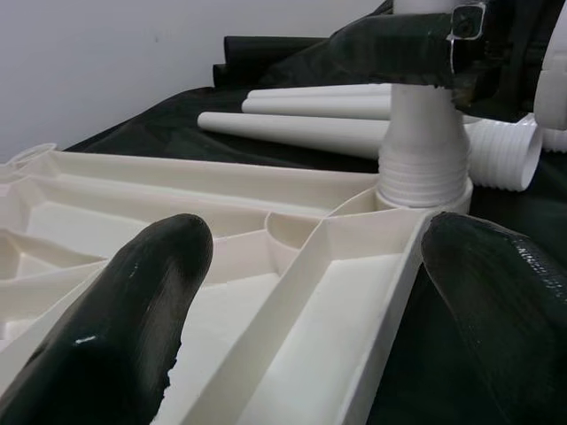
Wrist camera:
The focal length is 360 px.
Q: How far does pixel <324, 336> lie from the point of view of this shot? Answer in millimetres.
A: around 162 mm
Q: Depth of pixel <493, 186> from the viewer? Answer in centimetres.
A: around 24.5 cm
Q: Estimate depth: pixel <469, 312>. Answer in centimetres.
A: around 8.0 cm
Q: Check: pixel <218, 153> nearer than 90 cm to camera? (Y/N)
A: Y
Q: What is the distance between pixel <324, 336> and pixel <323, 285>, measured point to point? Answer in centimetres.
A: around 3.2 cm
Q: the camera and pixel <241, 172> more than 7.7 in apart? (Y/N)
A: Y
